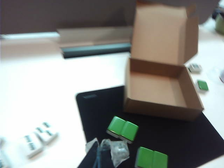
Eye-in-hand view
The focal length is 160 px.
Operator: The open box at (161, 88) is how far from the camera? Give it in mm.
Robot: 535 millimetres
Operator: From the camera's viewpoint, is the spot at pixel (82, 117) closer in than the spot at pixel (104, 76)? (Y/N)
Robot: Y
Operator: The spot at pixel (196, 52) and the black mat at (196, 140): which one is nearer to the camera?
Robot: The black mat at (196, 140)
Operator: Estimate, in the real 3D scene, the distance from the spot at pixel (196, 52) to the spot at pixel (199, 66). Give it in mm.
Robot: 147 millimetres
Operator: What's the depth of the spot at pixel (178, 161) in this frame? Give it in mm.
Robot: 385 millimetres
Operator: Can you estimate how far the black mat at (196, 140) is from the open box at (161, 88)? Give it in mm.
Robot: 185 millimetres
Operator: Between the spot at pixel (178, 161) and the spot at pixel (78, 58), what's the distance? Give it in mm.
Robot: 439 millimetres
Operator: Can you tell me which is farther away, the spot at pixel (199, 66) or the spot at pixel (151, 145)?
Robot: The spot at pixel (199, 66)
